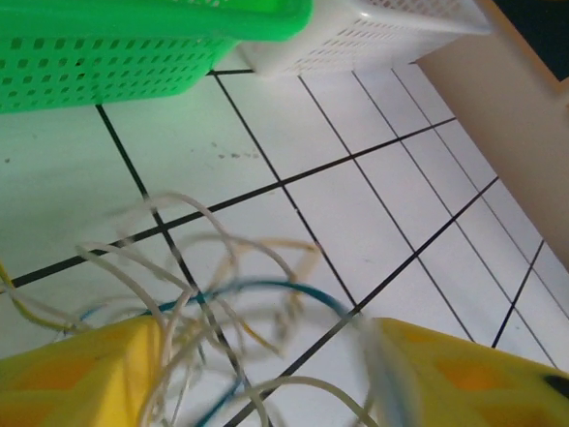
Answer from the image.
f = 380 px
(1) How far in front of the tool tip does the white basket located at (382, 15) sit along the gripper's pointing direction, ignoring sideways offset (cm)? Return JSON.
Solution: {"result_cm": 19.9}
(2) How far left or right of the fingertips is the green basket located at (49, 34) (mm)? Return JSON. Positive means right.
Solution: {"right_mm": -63}
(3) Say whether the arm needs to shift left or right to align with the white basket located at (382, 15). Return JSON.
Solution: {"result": "right"}
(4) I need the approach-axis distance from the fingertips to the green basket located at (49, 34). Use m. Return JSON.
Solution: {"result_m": 0.053}
